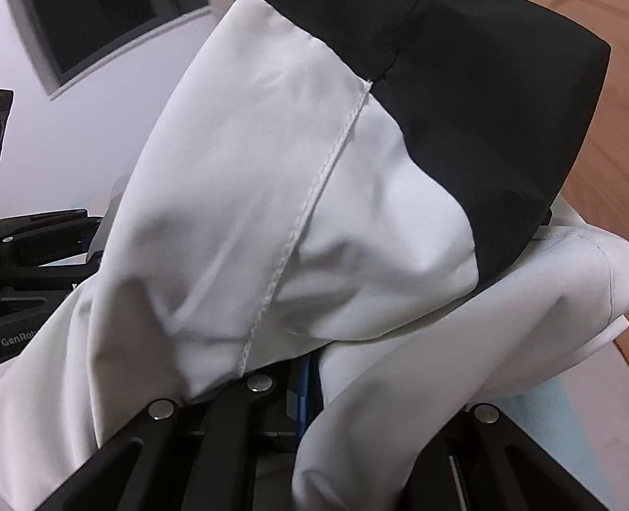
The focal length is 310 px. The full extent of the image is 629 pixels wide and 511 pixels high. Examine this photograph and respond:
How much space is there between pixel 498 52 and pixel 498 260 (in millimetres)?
87

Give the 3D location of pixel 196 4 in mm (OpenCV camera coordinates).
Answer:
(-396, -803, 724)

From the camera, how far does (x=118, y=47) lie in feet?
2.478

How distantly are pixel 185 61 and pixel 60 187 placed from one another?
28.08 inches

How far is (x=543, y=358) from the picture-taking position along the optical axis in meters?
0.070

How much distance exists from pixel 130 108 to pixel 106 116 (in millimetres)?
102

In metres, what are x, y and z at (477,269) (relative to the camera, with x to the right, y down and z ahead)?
(0.041, 0.004, 0.073)

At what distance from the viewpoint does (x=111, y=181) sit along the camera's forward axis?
100.2 cm

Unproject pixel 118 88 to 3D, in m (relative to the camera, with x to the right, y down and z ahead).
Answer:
(-0.676, -0.557, 0.805)

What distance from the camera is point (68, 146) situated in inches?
34.00

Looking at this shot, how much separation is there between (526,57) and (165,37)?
1.066 m

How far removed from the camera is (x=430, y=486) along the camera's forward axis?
46 millimetres

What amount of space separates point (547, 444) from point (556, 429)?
2.3 cm

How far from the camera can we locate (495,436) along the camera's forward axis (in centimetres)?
5.6

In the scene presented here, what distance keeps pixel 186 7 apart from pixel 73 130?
59.8cm

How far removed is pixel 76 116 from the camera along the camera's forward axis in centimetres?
81.5

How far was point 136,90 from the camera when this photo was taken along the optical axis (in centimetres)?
83.1

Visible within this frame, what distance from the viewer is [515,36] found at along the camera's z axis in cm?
8.5
